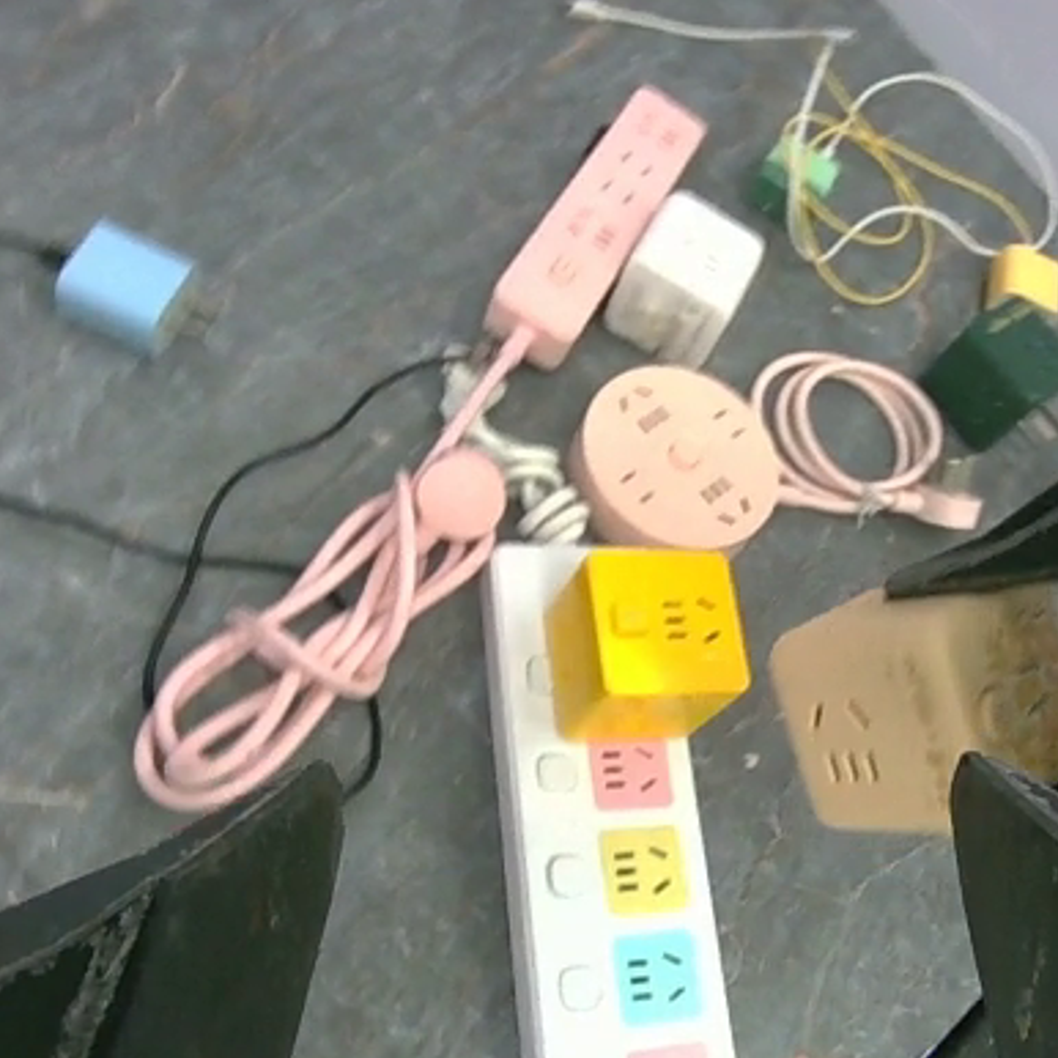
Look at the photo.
If I'm looking into the lens and want the yellow cube at (645, 629) moved next to the beige cube plug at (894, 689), do I move it to my left or right? Left.
When resizing the outline of the yellow cube at (645, 629) to match the round pink socket, would a scale factor below 1 be an error? No.
Is the round pink socket less likely than the yellow cube at (645, 629) to fit entirely within the robot hand? No.
If your gaze crosses the photo side to side and lands on the round pink socket later than the beige cube plug, which edge is it heading toward, right or left? Left.
Facing the camera, which way do I nudge the round pink socket so it gets nearer the yellow cube at (645, 629), my left or right? Left.
If someone denied that the yellow cube at (645, 629) is farther from the camera than the beige cube plug, would they be wrong or right? Wrong.
